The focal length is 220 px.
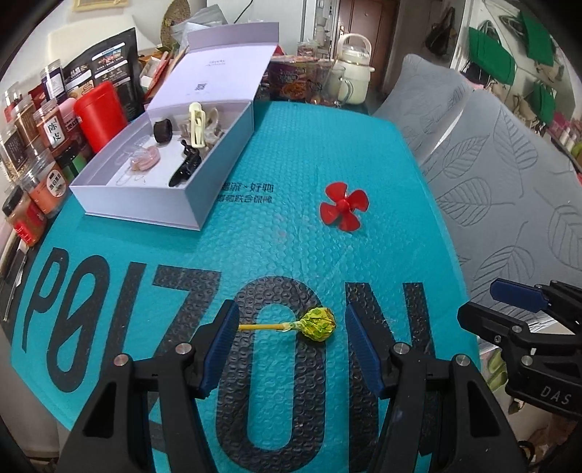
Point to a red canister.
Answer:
[98,113]

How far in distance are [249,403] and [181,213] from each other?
0.184m

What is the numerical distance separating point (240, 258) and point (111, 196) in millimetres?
177

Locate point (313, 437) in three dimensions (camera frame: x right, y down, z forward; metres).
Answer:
(0.018, 0.144, 0.121)

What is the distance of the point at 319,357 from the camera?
0.162 metres

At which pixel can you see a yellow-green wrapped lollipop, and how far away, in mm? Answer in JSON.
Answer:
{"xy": [315, 324], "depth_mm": 159}

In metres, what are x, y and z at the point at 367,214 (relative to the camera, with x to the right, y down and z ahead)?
(0.091, -0.038, 0.248)

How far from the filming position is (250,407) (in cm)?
13.5

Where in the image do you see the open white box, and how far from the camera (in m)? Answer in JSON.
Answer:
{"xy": [146, 204], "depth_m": 0.200}

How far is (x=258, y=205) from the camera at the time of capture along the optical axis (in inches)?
9.75

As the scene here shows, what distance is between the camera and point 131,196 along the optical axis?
0.193 m

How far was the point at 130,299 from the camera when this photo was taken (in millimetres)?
175

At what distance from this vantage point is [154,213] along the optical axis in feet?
0.692

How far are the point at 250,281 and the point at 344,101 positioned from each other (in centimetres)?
42.8

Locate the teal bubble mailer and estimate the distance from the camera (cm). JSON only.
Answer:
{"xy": [284, 171], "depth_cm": 28.4}

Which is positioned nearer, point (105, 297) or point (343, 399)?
point (343, 399)

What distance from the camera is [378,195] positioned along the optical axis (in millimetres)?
267

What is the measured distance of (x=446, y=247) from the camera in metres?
0.221

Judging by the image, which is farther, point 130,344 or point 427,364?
point 130,344

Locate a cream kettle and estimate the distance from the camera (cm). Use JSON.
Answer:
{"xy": [355, 69], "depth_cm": 38.4}

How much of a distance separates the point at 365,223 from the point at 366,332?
17.4 centimetres

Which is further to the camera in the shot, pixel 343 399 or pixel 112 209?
pixel 112 209

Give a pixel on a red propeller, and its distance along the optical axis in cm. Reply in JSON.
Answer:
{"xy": [344, 211], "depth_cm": 22.4}
